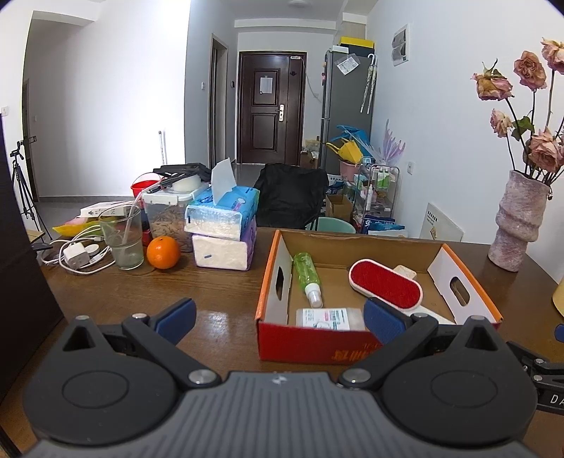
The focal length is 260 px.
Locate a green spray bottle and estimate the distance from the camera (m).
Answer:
(307, 274), 0.417 m

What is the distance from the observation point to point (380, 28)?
6.776ft

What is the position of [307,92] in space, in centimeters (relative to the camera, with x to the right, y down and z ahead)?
(45.5, -246.2, 406.9)

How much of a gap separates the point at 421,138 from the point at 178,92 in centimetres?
224.0

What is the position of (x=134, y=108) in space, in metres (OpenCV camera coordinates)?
(-1.576, -1.363, 2.277)

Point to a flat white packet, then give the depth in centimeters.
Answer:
(330, 318), 30.7 centimeters

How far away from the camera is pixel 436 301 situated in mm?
395

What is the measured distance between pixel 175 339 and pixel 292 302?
29.8 centimetres

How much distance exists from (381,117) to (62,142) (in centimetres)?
391.9

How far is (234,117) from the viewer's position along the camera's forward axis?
4.253 metres

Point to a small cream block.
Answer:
(405, 272)

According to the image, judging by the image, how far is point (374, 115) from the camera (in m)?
2.573

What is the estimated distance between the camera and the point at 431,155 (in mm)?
1407

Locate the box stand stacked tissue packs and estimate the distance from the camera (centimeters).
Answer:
(223, 229), 42.6 centimeters

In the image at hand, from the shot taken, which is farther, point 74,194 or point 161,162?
point 74,194

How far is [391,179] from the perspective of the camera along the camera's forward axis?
6.254 feet

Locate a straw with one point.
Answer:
(128, 221)

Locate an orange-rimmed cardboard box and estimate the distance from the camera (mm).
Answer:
(472, 302), 319 mm

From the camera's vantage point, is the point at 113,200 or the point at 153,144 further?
the point at 113,200

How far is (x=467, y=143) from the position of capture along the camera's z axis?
1.013 meters

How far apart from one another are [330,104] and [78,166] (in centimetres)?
322.7

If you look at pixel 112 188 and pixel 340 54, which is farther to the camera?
pixel 112 188

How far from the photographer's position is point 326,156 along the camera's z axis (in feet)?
9.598
